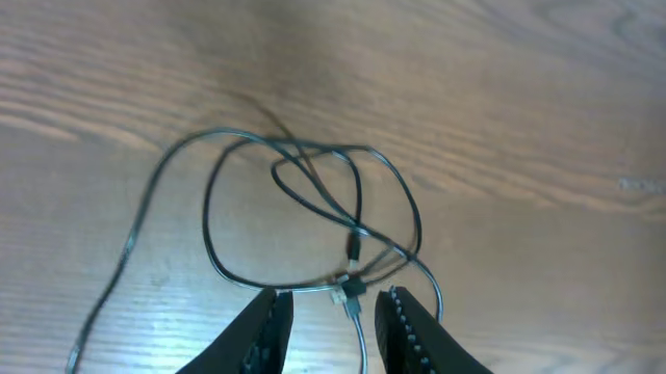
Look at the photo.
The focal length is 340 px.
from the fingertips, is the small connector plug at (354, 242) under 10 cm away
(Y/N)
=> N
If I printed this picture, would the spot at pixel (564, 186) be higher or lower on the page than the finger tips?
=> higher
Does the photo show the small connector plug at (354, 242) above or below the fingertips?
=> above
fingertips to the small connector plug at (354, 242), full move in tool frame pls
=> right: 1.9 cm, down: 12.3 cm and forward: 20.5 cm
